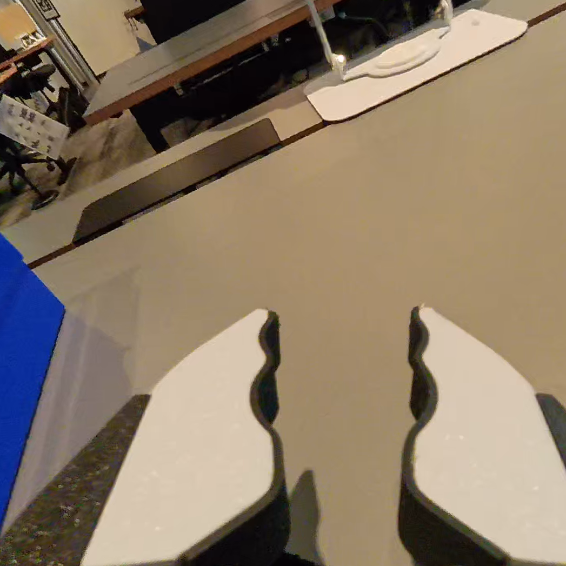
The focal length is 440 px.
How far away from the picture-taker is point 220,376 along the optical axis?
9.9 centimetres

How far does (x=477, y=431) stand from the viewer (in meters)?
0.077

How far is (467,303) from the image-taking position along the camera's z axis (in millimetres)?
220

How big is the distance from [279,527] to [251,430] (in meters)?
0.019

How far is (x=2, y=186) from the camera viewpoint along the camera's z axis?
4942 millimetres

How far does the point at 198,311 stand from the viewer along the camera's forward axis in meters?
0.325

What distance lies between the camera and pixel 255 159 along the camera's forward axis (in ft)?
1.658

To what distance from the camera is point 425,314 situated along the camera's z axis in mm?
119

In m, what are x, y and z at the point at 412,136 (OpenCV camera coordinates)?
(0.115, -0.123, 0.387)

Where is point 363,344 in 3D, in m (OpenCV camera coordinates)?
(0.045, 0.034, 0.231)

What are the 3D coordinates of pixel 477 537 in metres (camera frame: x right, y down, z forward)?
(0.029, 0.038, 0.057)

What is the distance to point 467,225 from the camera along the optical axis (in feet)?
0.876

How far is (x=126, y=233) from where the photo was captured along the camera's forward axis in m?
0.486
